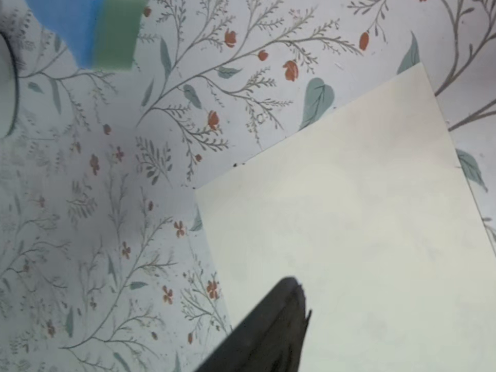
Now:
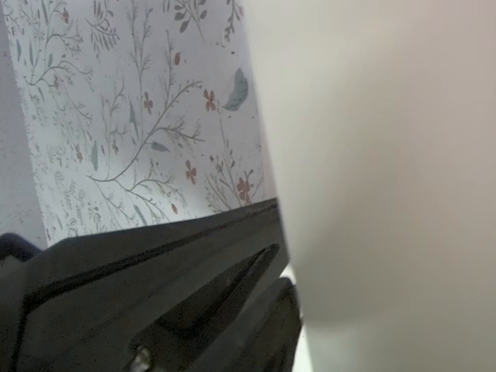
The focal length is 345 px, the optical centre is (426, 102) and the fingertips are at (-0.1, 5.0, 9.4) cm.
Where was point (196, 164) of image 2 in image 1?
[172, 285]
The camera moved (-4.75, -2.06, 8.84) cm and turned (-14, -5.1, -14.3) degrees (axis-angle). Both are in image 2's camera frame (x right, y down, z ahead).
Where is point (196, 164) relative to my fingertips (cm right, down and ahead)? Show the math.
Match in image 1: (172, 285)
Lens distortion: small, but non-square pixels can throw off triangulation
Estimated depth ≈ 20.7 cm
Right of the camera ≈ -13.8 cm
Down from the camera ≈ 3.5 cm
From the fingertips = (right, down, depth) − fingertips = (-13.8, 3.5, 20.7) − (-0.1, 5.0, 9.4) = (-13.7, -1.5, 11.3) cm
Would the fingertips close on that exact spot? no
